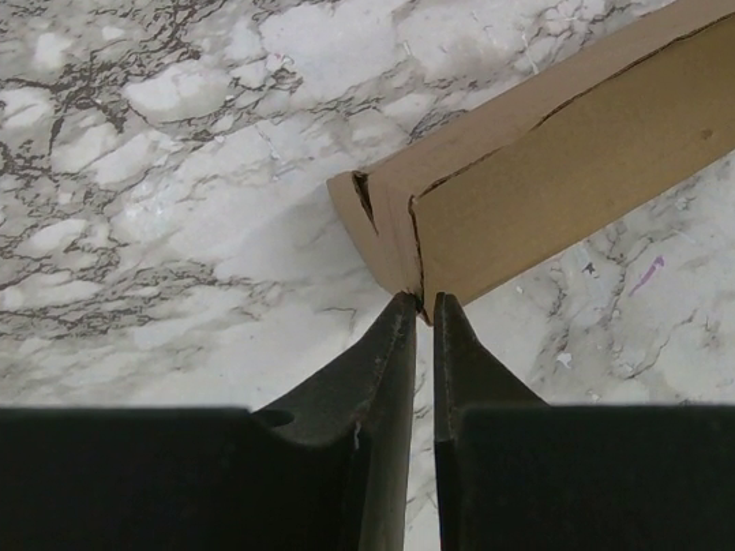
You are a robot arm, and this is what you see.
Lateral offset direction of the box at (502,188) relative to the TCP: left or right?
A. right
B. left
A. right
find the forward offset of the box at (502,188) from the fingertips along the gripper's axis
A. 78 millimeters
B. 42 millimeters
B. 42 millimeters
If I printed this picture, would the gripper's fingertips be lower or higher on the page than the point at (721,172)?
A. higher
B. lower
B. lower
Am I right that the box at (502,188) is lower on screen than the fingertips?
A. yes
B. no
B. no
